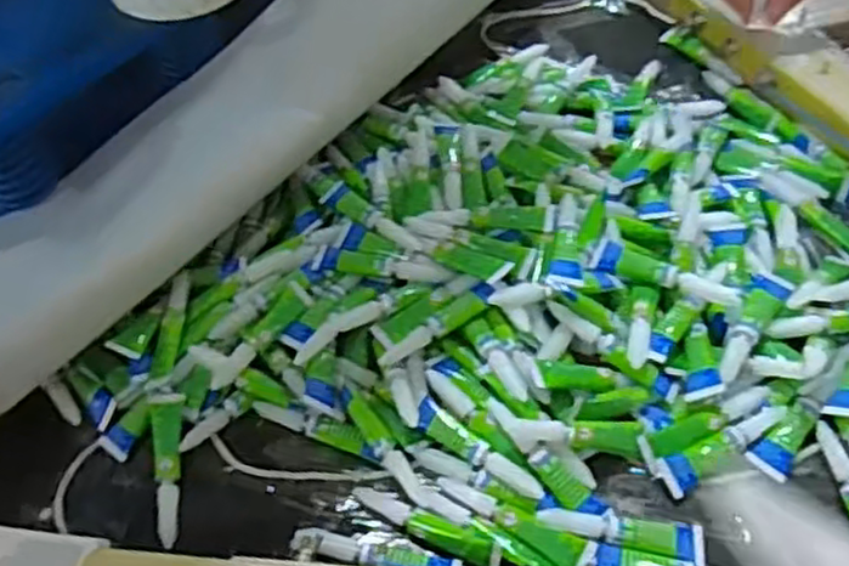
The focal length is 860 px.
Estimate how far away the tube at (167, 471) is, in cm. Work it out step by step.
Opposite edges: (169, 393), (162, 547)
Actual span ≈ 8.5 cm
Apparent span = √((169 − 162)² + (547 − 393)²) = 154 px
Distance from the camera = focal length × actual span ÷ apparent span = 860 × 8.5 ÷ 154 = 47.5 cm
